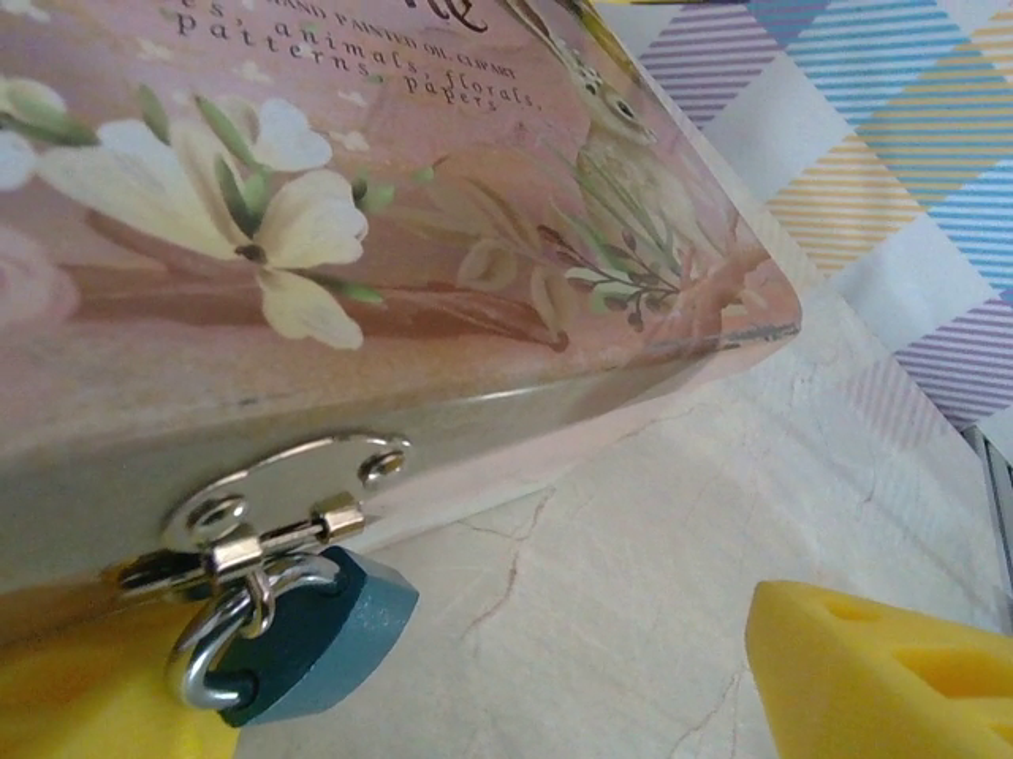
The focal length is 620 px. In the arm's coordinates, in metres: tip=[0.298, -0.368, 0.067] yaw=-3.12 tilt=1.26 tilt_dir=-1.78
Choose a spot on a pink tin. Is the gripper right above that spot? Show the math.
Pink tin: at (396, 237)
Spot straight below the gripper: (361, 692)
Error right in the picture ≈ -0.038 m (measured parallel to the ground, though from here the point appears right of the landing spot)
Error up in the picture ≈ 0.026 m
Picture right, in the arm's axes = (cos(yaw), sin(yaw)) = (cos(-3.12), sin(-3.12)) = (-1.000, -0.022)
Picture up, in the arm's axes = (-sin(yaw), cos(yaw)) = (0.022, -1.000)
Move = error right × picture right + error up × picture up = -0.038 × (-1.000, -0.022) + 0.026 × (0.022, -1.000) = (0.039, -0.025) m
Target = tip + move = (0.298, -0.368) + (0.039, -0.025) = (0.337, -0.393) m
Length of the move = √(0.039² + (-0.025)²) = 0.046 m
Lined up (within 0.02 m)? 0.046 ≥ 0.02, so no
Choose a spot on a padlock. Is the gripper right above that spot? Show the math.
Padlock: at (309, 642)
Spot straight below the gripper: (361, 692)
Error right in the picture ≈ -0.026 m
Error up in the picture ≈ -0.007 m (measured parallel to the ground, though from here the point appears above the landing spot)
Picture right, in the arm's axes = (cos(yaw), sin(yaw)) = (cos(-3.12), sin(-3.12)) = (-1.000, -0.022)
Picture up, in the arm's axes = (-sin(yaw), cos(yaw)) = (0.022, -1.000)
Move = error right × picture right + error up × picture up = -0.026 × (-1.000, -0.022) + (-0.007) × (0.022, -1.000) = (0.026, 0.008) m
Target = tip + move = (0.298, -0.368) + (0.026, 0.008) = (0.324, -0.360) m
Length of the move = √(0.026² + 0.008²) = 0.027 m
Lined up (within 0.02 m)? 0.027 ≥ 0.02, so no
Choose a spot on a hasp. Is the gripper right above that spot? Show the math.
Hasp: at (285, 483)
Spot straight below the gripper: (361, 692)
Error right in the picture ≈ -0.040 m
Error up in the picture ≈ -0.001 m
Picture right, in the arm's axes = (cos(yaw), sin(yaw)) = (cos(-3.12), sin(-3.12)) = (-1.000, -0.022)
Picture up, in the arm's axes = (-sin(yaw), cos(yaw)) = (0.022, -1.000)
Move = error right × picture right + error up × picture up = -0.040 × (-1.000, -0.022) + (-0.001) × (0.022, -1.000) = (0.040, 0.002) m
Target = tip + move = (0.298, -0.368) + (0.040, 0.002) = (0.338, -0.366) m
Length of the move = √(0.040² + 0.002²) = 0.040 m
Lined up (within 0.02 m)? 0.040 ≥ 0.02, so no
